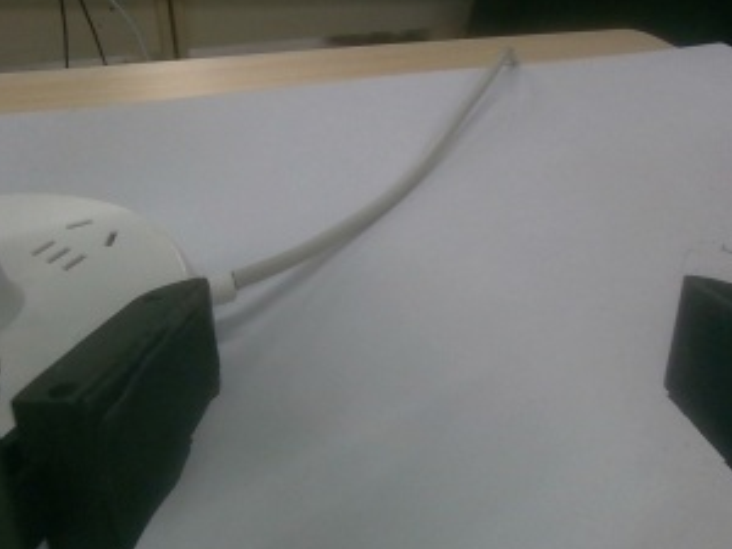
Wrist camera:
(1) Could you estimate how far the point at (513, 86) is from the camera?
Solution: Somewhere near 38.0 centimeters.
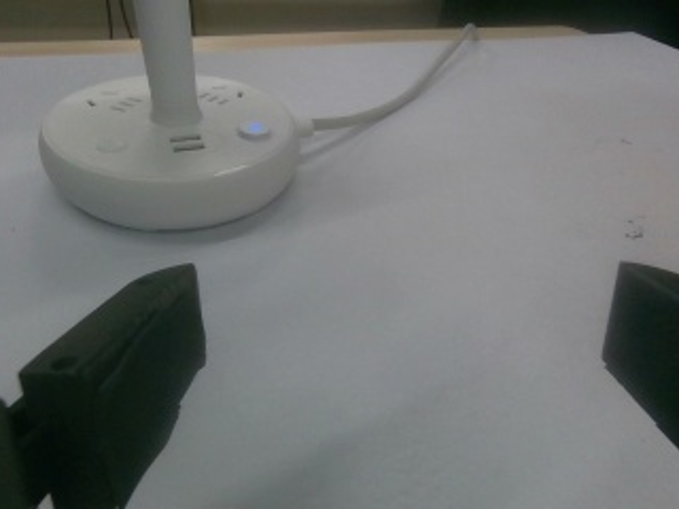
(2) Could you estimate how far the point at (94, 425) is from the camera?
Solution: Somewhere near 6.2 centimeters.
